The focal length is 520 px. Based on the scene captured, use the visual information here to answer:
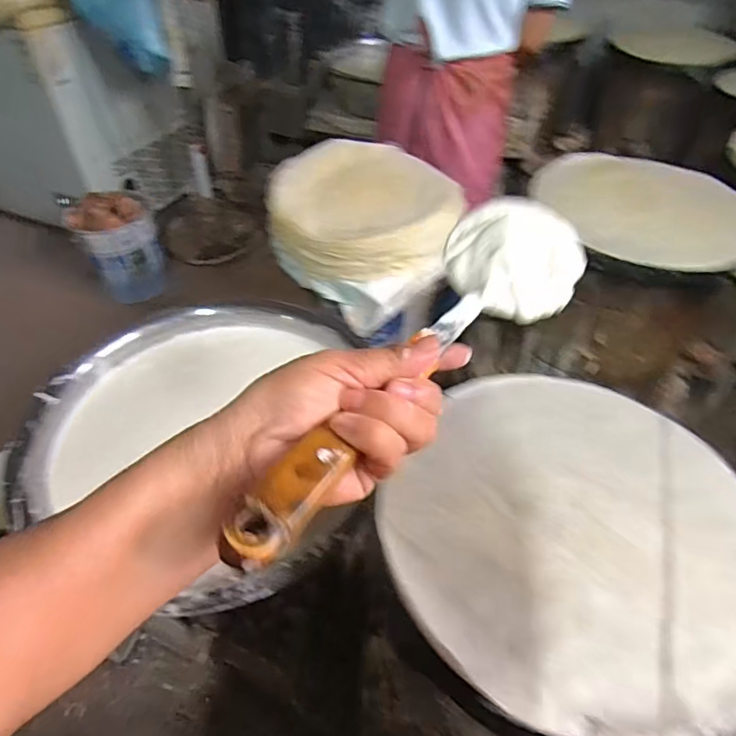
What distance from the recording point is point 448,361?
0.309m

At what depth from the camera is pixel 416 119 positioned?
124.9 centimetres

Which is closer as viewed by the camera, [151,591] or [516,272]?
[151,591]

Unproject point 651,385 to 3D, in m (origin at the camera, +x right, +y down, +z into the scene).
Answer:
(0.606, 0.038, 1.103)

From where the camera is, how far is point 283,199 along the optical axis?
1.017 m

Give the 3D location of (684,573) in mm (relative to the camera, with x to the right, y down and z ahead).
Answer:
(283, 184, 461)

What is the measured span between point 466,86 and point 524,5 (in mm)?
192

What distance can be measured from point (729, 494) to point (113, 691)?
1.199m

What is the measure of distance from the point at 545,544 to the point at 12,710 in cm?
41.1

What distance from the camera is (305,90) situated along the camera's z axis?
217.1cm

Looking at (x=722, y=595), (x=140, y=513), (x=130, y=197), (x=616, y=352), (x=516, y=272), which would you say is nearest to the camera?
(x=140, y=513)

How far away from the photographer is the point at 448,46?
110.7 centimetres

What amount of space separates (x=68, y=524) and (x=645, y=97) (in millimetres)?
1805

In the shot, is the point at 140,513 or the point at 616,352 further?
the point at 616,352

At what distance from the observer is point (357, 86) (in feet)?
5.654

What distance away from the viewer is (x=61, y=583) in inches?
8.77

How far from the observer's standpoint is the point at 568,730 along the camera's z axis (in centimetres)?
39.2

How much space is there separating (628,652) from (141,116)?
213.2cm

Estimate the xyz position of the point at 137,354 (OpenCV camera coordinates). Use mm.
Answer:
(-368, -22, 825)

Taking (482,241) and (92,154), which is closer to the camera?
(482,241)

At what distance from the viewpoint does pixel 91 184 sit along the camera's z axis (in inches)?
76.29

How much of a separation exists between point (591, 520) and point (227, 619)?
1.717 feet

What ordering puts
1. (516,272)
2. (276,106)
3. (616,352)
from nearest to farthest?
(516,272) → (616,352) → (276,106)
